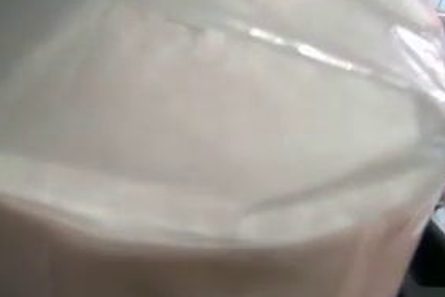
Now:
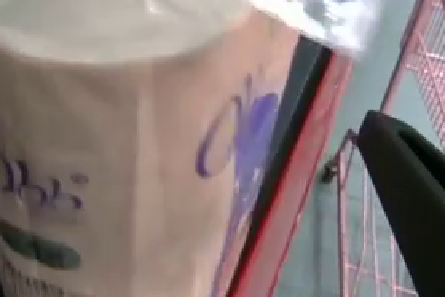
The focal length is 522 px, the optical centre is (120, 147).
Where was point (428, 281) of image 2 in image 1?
on the gripper
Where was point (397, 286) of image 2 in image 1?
hidden
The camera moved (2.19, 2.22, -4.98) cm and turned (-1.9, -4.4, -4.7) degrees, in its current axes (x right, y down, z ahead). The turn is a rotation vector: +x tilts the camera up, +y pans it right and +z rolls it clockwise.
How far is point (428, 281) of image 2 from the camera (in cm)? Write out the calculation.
Match in image 1: it moves with the camera, so can't triangulate
Depth by eye ≈ 9.4 cm
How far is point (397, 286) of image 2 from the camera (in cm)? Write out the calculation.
Match in image 1: hidden, so can't triangulate
Depth by eye ≈ 128.3 cm
